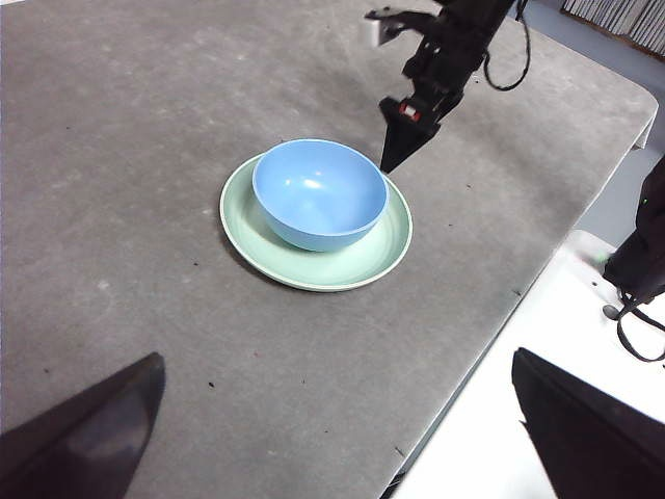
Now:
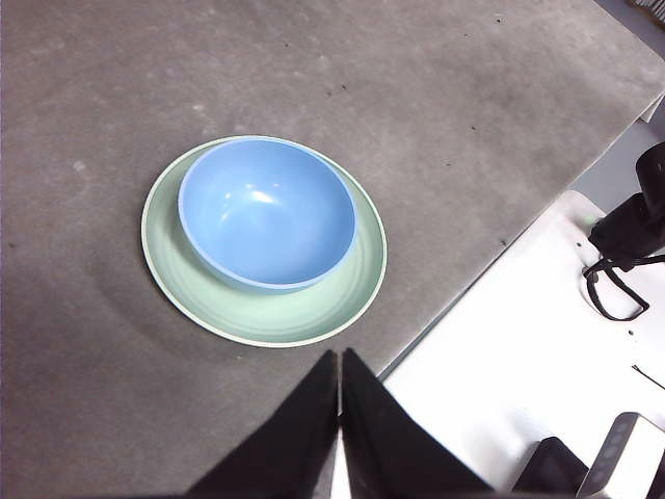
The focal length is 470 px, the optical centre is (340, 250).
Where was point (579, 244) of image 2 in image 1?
[595, 283]
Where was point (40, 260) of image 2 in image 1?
[73, 381]
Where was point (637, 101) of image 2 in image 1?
[627, 132]
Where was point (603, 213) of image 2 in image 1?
[613, 248]
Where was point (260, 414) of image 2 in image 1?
out of view
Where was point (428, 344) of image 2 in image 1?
[459, 410]
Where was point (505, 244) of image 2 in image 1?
[520, 295]
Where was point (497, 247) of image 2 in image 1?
[512, 299]
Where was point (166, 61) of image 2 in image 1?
[174, 174]
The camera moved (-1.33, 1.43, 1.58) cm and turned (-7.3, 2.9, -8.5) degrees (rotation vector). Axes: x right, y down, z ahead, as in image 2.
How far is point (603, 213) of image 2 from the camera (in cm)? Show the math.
In image 1: (613, 248)
Lens distortion: small
Without the rotation = (613, 248) rotated by (7.3, -2.9, 8.5) degrees = (585, 227)
Parallax in x = 585 - 603 = -18 px
Pixels from centre = 585 - 340 = 245 px
Depth = (focal length * move right - pixels from centre * move ahead) / parallax = (470 * (-1.33) - 245 * 1.58) / (-18) = (-625.1 - 387.1) / (-18) = -1012.2 / (-18) = 56.2 cm
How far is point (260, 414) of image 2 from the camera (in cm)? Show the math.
In image 1: out of view, so can't triangulate
Estimated depth: about 34.1 cm
